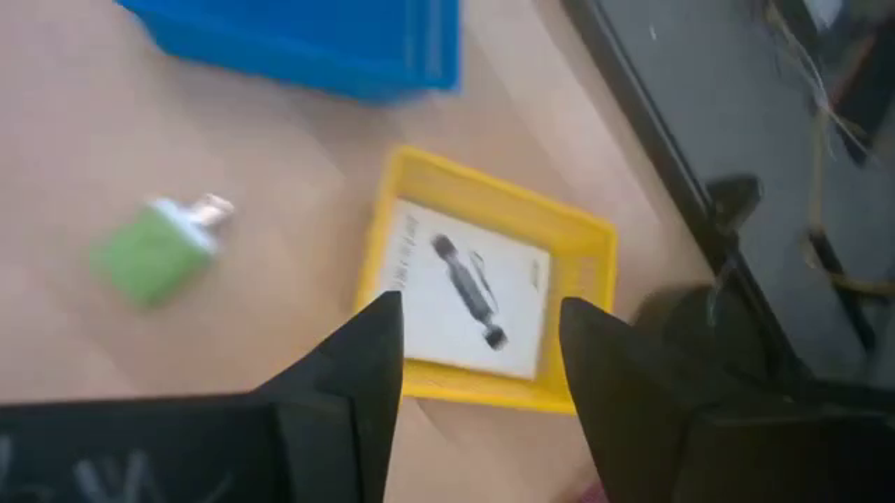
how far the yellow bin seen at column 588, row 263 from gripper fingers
Around 0.194 meters

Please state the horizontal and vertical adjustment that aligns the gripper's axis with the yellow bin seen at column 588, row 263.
0.078 meters right, then 0.052 meters down

